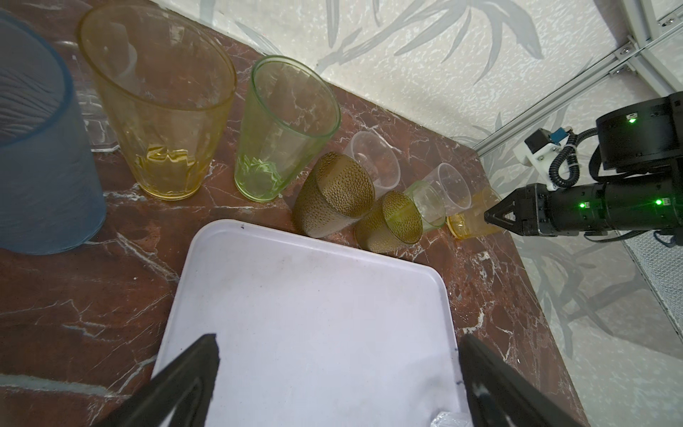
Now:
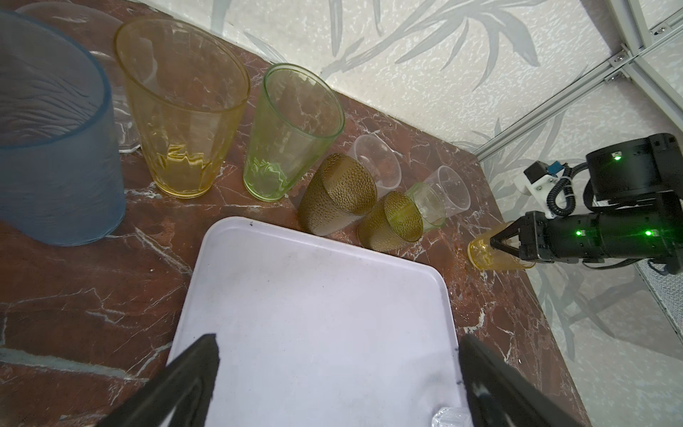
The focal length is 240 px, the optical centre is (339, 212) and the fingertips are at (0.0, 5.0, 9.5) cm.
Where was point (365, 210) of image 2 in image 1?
[363, 212]
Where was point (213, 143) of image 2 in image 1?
[198, 142]
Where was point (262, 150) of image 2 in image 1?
[253, 147]
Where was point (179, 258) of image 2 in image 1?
[165, 265]
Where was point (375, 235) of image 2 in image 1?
[372, 236]
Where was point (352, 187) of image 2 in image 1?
[349, 187]
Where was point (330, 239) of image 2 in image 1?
[326, 241]
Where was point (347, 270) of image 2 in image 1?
[344, 272]
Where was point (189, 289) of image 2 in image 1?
[175, 297]
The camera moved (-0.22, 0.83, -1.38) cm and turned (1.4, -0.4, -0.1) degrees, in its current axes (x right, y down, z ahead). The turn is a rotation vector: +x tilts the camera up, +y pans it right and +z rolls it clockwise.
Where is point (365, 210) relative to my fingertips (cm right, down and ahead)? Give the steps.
In image 1: (363, 212)
Lens distortion: small
Corrected for the turn = (363, 212) rotated by (-1.4, 0.4, 0.1) degrees = (365, 218)
Shift in y = 218 - 210 = 8 px, too small to triangulate
Depth by eye ≈ 28.4 cm
Right of the camera = (x - centre x) × depth / focal length = (365 - 339) × 28.4 / 240 = 3.1 cm
Down from the camera = (y - centre y) × depth / focal length = (210 - 212) × 28.4 / 240 = -0.2 cm
From the fingertips = (right, down, depth) - fingertips = (3.1, -0.2, 28.4) - (0.0, 5.0, 9.5) = (3.1, -5.2, 18.9) cm
Between the fingers? no
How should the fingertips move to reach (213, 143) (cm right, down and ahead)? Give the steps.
In image 1: (198, 142)
Lens distortion: small
Corrected for the turn = (198, 142) rotated by (-1.4, 0.4, 0.1) degrees = (201, 148)
Shift in x = 201 - 213 = -12 px
Pixels from centre = 201 - 339 = -138 px
Depth = (focal length × move right - pixels from centre × move ahead) / shift = (240 × (-0.22) - (-138) × (-1.38)) / (-12) = (-52.8 - 190.44) / (-12) = -243.24 / (-12) = 20.3 cm
Right of the camera ≈ -10.7 cm
Down from the camera ≈ -5.4 cm
From the fingertips = (right, down, depth) - fingertips = (-10.7, -5.4, 20.3) - (0.0, 5.0, 9.5) = (-10.7, -10.4, 10.8) cm
Between the fingers? no
